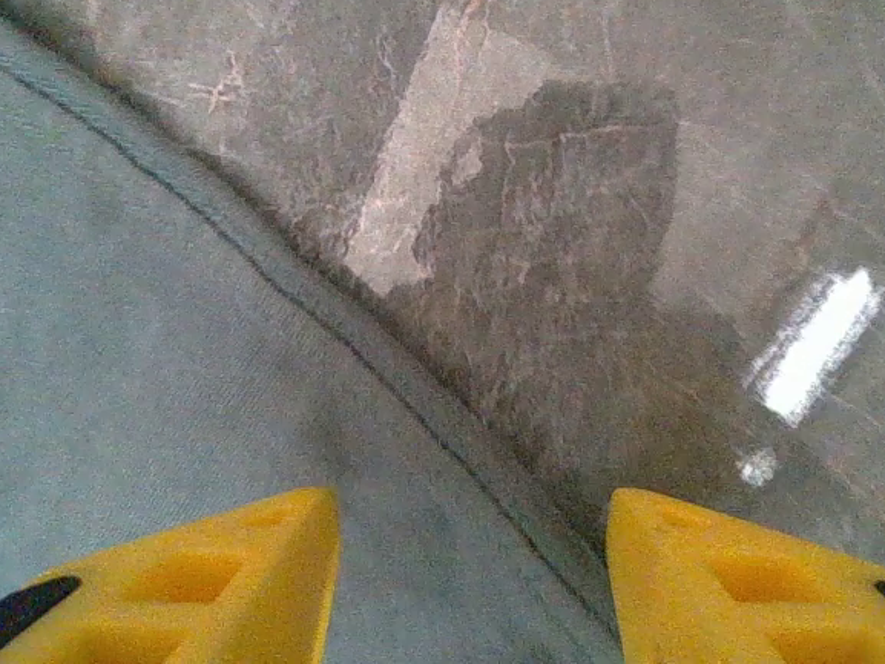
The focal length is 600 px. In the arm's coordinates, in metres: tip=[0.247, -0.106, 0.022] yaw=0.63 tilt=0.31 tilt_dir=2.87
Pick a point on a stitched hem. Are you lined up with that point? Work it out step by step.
Stitched hem: pixel (292, 276)
Where the gripper would land: (480, 501)
Offset right in the picture ≈ -0.032 m
Offset up in the picture ≈ 0.036 m
Picture right, in the arm's axes = (cos(yaw), sin(yaw)) = (cos(0.63), sin(0.63)) = (0.808, 0.589)
Picture up, in the arm's axes = (-sin(yaw), cos(yaw)) = (-0.589, 0.808)
Move = offset right × picture right + offset up × picture up = -0.032 × (0.808, 0.589) + 0.036 × (-0.589, 0.808) = (-0.047, 0.010) m
New position = tip + move = (0.247, -0.106) + (-0.047, 0.010) = (0.200, -0.096) m
Distance to move = √((-0.047)² + 0.010²) = 0.048 m
Lined up (within 0.02 m)? 0.048 ≥ 0.02, so no
